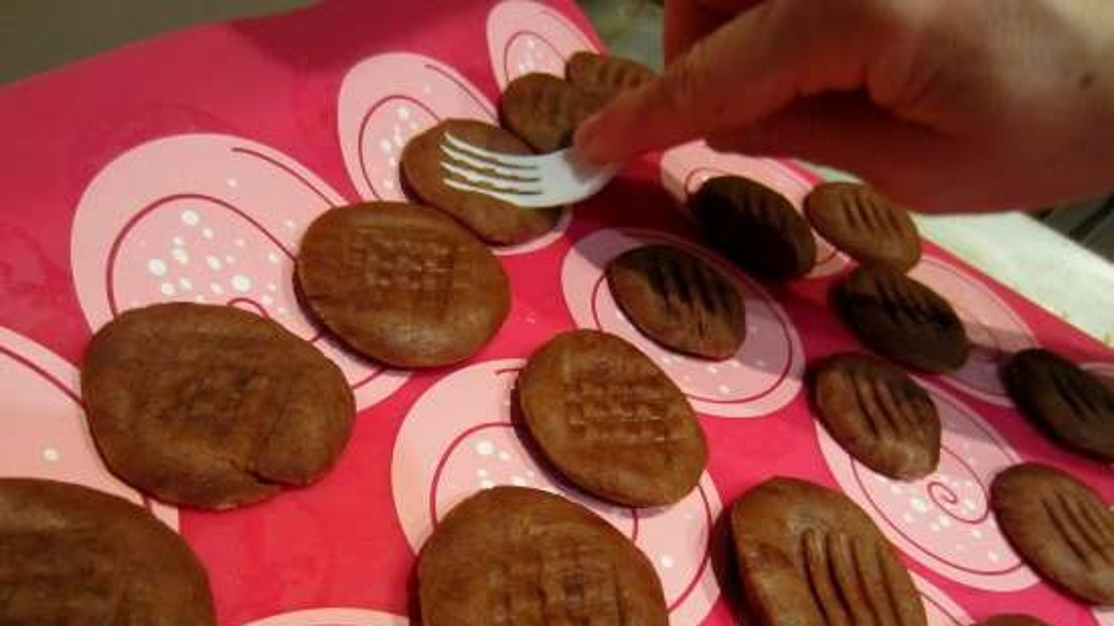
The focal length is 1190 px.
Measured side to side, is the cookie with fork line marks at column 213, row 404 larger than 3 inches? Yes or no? no
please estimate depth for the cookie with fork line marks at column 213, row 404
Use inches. 9.8
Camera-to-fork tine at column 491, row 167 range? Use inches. 13.0
